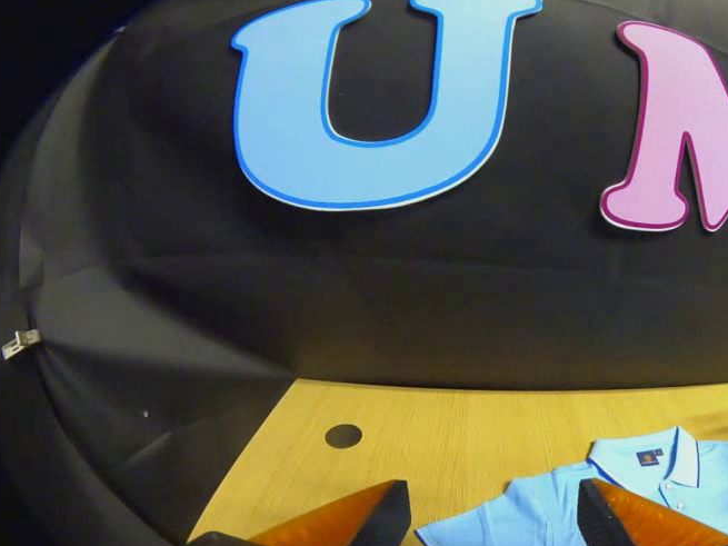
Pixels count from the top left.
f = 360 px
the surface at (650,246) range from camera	31.1 cm
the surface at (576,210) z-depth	32.2 cm
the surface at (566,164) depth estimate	30.5 cm
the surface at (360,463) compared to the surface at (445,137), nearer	the surface at (445,137)
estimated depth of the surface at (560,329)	40.5 cm
